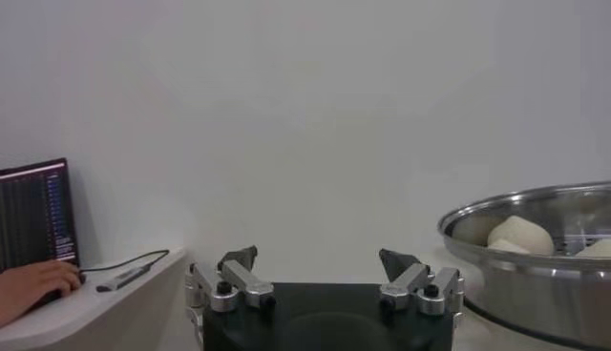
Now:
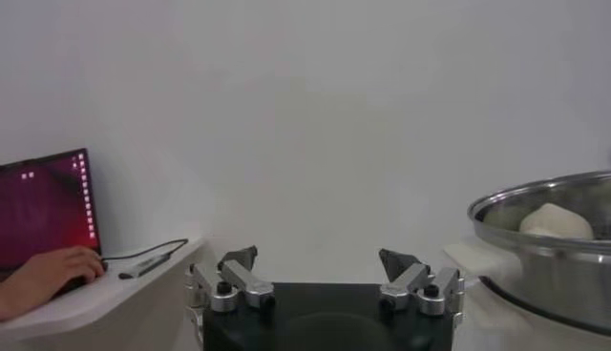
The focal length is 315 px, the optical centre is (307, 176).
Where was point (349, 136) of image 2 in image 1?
[330, 149]
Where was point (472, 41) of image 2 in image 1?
[446, 59]
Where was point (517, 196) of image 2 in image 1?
[484, 210]
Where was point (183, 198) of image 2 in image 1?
[165, 209]
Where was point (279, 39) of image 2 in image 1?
[261, 53]
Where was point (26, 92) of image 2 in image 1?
[1, 100]
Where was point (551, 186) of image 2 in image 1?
[513, 200]
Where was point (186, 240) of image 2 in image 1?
[167, 251]
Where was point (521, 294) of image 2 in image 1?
[484, 305]
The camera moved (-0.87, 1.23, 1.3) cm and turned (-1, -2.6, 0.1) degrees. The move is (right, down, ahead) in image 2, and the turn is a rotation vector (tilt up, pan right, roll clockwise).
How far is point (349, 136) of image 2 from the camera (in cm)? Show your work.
In image 1: (330, 149)
Lens distortion: small
With the camera's turn undone = (330, 149) rotated by (1, 2.6, -0.1) degrees = (344, 143)
Parallax in y = 143 - 136 = 7 px, too small to triangulate
Depth ~ 65.1 cm
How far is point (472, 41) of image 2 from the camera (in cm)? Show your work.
In image 1: (446, 59)
Lens distortion: small
With the camera's turn undone = (446, 59) rotated by (1, 2.6, -0.1) degrees = (464, 50)
Parallax in y = 50 - 41 = 9 px, too small to triangulate
Depth ~ 61.2 cm
